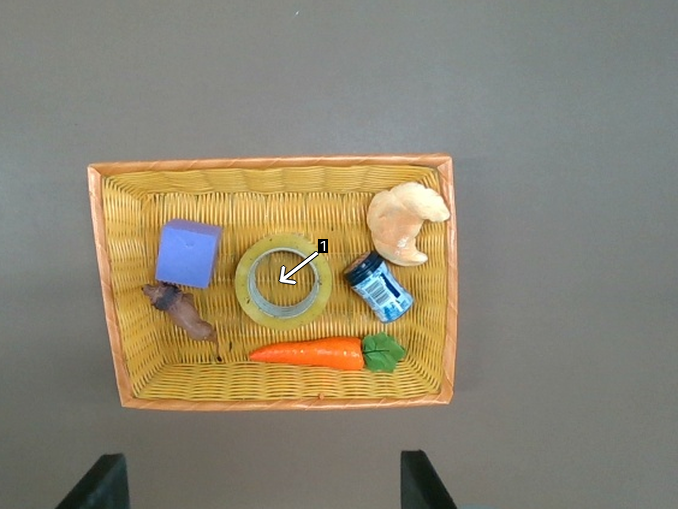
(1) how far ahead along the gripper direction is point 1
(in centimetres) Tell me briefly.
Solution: 42.4 centimetres along the approach axis.
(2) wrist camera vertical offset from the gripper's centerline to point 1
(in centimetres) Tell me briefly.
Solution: Just 2.2 centimetres up.
